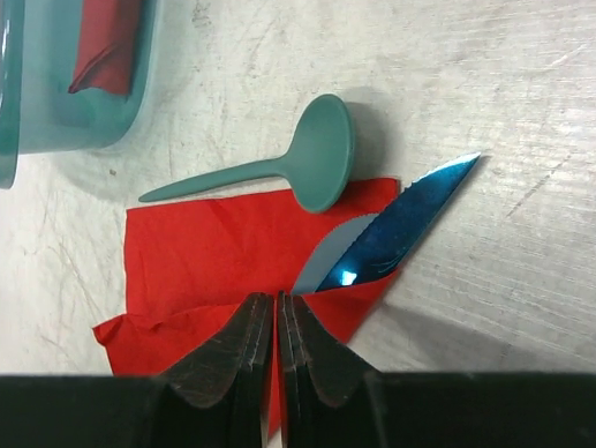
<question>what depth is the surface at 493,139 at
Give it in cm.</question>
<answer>13.3 centimeters</answer>
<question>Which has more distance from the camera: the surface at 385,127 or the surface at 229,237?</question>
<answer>The surface at 229,237</answer>
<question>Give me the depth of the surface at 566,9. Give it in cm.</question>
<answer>12.1 centimeters</answer>
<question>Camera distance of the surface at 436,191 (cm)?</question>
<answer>13.9 centimeters</answer>
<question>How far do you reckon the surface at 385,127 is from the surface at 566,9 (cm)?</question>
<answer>5.8 centimeters</answer>
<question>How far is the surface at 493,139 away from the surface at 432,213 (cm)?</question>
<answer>2.7 centimeters</answer>
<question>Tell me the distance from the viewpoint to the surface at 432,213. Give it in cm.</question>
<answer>14.1 centimeters</answer>
